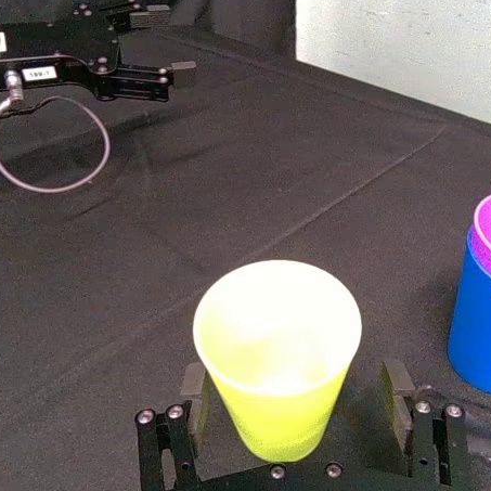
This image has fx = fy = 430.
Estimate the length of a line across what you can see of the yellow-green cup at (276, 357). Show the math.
Physical size ≈ 5.8 cm
Edges: (194, 325), (342, 384)
Apparent size = √((342 - 194)² + (384 - 325)²) = 159 px
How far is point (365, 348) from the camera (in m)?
0.248
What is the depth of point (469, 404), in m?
0.218
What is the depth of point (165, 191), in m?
0.377
